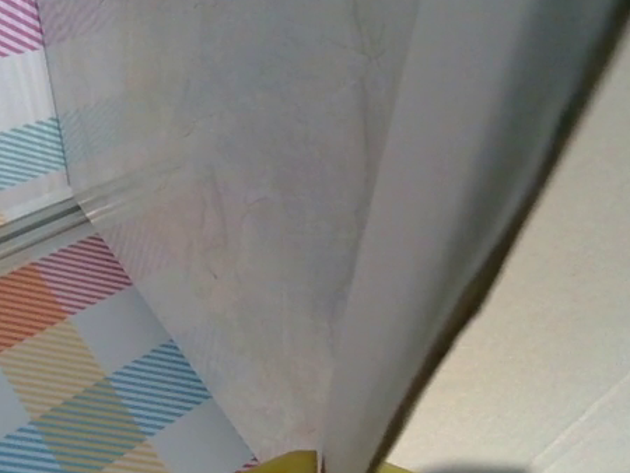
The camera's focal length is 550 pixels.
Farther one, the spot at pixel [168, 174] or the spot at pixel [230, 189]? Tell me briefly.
The spot at pixel [168, 174] is further.
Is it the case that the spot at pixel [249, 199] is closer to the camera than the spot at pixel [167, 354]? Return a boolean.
true
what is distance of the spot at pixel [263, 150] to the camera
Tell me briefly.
Somewhere near 11.2 inches.
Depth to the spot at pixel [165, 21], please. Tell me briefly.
Estimated at 11.9 inches.
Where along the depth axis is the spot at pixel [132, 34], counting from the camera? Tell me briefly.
Approximately 13.5 inches.
